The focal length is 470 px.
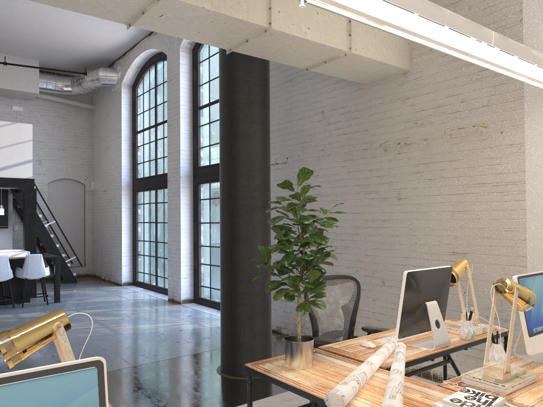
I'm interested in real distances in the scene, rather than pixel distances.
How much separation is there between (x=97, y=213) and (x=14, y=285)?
12.9ft

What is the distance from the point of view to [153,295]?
9.56 m

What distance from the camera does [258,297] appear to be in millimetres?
4640

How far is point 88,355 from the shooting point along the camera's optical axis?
17.7 feet

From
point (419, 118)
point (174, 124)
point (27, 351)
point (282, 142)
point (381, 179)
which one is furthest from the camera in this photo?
point (174, 124)

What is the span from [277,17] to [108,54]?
861 centimetres

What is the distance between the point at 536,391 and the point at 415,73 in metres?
3.28

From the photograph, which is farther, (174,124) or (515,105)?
(174,124)

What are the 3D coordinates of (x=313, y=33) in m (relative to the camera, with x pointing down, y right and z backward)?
(-1.45, 0.34, -3.85)

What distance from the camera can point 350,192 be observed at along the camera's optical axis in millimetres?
5277

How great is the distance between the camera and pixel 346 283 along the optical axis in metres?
3.73

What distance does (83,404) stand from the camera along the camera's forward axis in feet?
3.68

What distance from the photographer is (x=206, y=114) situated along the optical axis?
8.51 metres

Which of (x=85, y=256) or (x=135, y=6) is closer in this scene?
(x=135, y=6)

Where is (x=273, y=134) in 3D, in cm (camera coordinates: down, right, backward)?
(-104, 3, -640)

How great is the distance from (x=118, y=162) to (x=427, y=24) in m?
10.00

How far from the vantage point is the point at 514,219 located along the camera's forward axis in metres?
3.84

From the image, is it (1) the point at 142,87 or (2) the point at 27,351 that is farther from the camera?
(1) the point at 142,87

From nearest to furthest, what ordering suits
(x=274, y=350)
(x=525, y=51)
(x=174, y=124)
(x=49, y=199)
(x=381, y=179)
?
(x=525, y=51)
(x=381, y=179)
(x=274, y=350)
(x=174, y=124)
(x=49, y=199)

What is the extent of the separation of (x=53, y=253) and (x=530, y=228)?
417 inches

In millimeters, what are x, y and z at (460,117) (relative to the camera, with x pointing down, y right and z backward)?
(-835, 1700, -4228)

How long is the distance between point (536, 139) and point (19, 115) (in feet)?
38.8

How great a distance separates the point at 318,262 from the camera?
2511 mm
